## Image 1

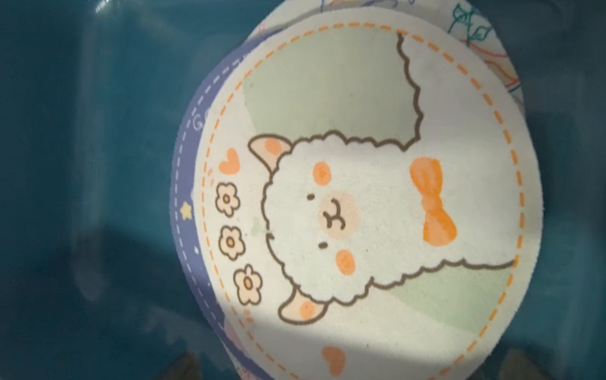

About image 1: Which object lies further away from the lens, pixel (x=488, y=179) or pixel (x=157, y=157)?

pixel (x=157, y=157)

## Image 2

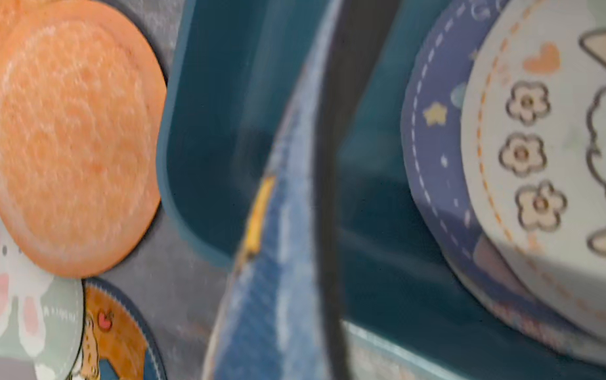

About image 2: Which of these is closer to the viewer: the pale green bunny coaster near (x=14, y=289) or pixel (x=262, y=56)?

pixel (x=262, y=56)

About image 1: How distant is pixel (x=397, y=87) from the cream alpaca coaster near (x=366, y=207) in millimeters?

51 mm

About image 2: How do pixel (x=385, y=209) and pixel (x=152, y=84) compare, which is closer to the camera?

pixel (x=385, y=209)

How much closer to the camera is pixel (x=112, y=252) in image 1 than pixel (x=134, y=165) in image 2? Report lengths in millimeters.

51 mm

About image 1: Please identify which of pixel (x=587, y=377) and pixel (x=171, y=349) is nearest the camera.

pixel (x=587, y=377)

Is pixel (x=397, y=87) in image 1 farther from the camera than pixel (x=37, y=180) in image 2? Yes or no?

no

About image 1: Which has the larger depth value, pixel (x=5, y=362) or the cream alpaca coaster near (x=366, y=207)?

pixel (x=5, y=362)

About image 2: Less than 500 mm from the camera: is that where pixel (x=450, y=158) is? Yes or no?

yes

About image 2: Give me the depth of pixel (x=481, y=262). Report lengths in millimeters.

245 mm

